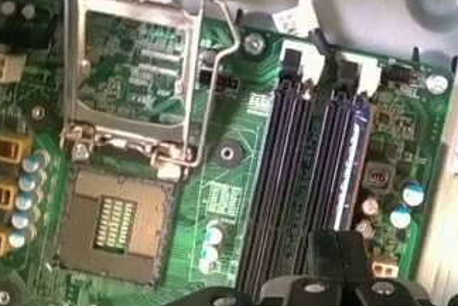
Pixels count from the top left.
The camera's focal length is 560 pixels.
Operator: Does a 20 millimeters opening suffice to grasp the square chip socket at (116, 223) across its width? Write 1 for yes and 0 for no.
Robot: 0
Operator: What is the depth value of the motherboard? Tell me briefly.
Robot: Estimated at 215 millimeters.
